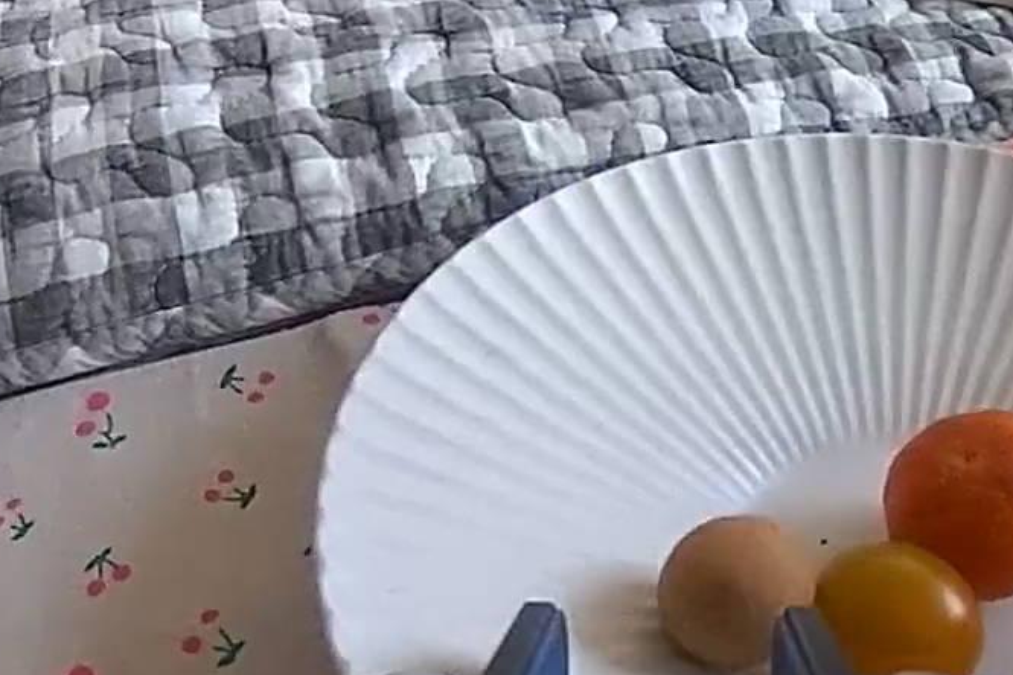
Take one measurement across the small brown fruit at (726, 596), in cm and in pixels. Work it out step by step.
Real size ≈ 2.8 cm
Opposite edges: (687, 660), (773, 522)
Size in the image = √((773 - 687)² + (660 - 522)²) = 163 px
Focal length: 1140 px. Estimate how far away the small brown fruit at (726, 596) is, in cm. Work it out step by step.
Distance = focal length × real size / size in the image = 1140 × 2.8 / 163 = 19.6 cm
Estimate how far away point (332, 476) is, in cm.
18.6
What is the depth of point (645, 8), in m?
0.319
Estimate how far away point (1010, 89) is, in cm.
32.7
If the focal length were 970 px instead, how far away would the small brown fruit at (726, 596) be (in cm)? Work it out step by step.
Distance = focal length × real size / size in the image = 970 × 2.8 / 163 = 16.7 cm
